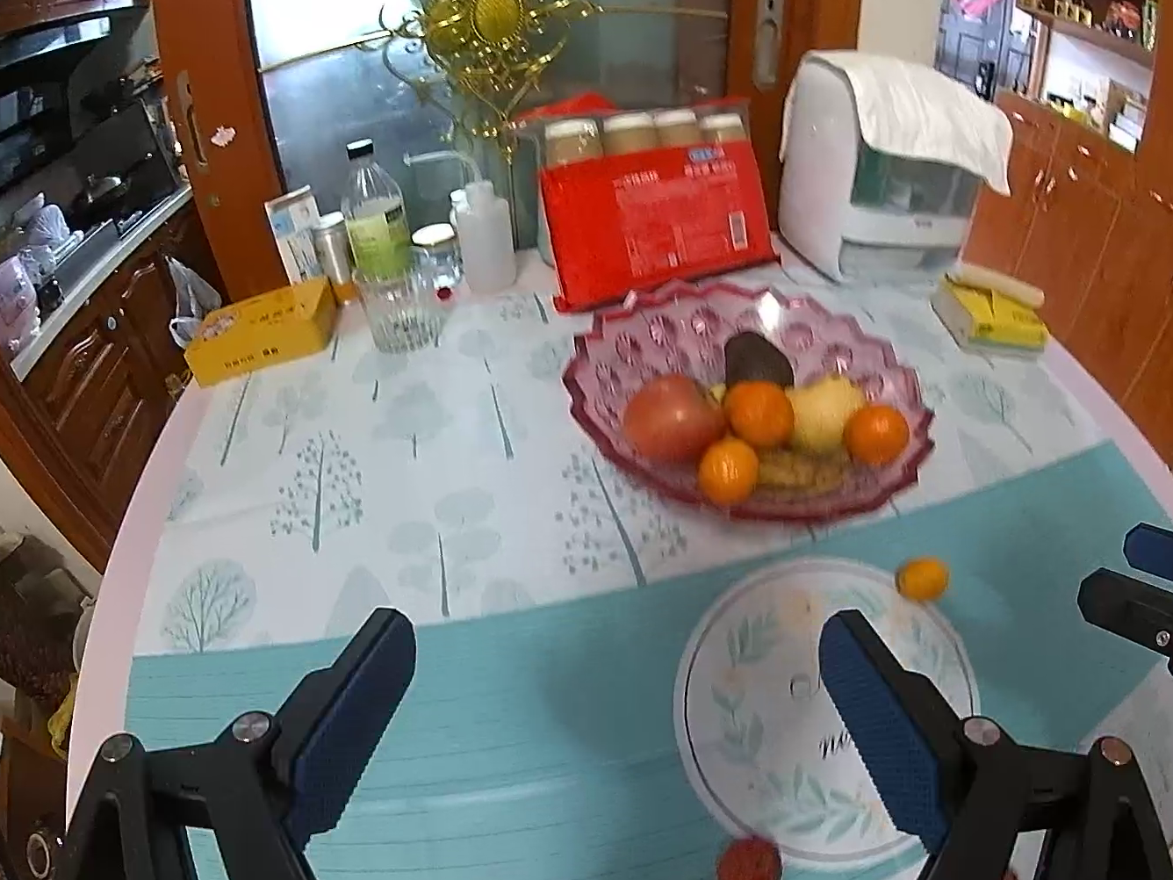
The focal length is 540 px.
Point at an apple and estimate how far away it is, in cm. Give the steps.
Position in the image: (672, 419)
Endpoints: (639, 389), (700, 454)
Size in the image = √((700 − 639)² + (454 − 389)²) = 89 px
True size ≈ 5.8 cm
Depth = focal length × true size ÷ size in the image = 540 × 5.8 ÷ 89 = 35.2 cm
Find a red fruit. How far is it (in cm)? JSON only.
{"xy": [751, 867], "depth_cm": 20.1}
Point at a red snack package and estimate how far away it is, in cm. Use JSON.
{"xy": [658, 226], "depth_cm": 52.6}
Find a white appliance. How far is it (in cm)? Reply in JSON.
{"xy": [878, 173], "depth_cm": 49.5}
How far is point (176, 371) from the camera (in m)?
1.310
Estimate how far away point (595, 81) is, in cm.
56.2
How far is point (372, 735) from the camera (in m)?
0.085
